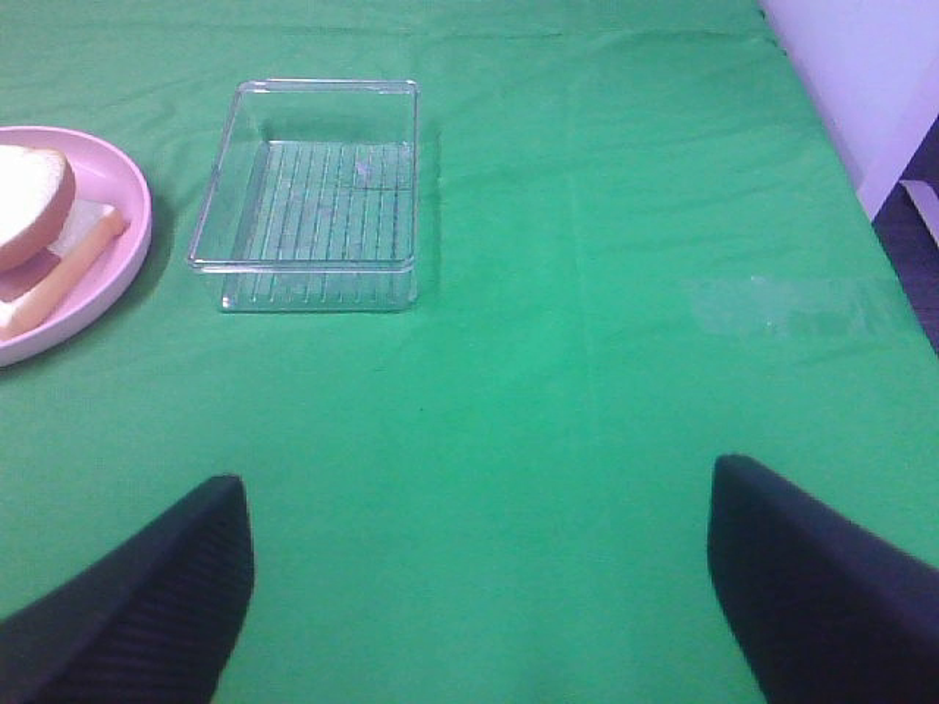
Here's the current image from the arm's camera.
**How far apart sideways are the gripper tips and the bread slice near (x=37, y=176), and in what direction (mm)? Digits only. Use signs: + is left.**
+254

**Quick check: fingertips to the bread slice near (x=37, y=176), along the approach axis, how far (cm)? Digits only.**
35.5

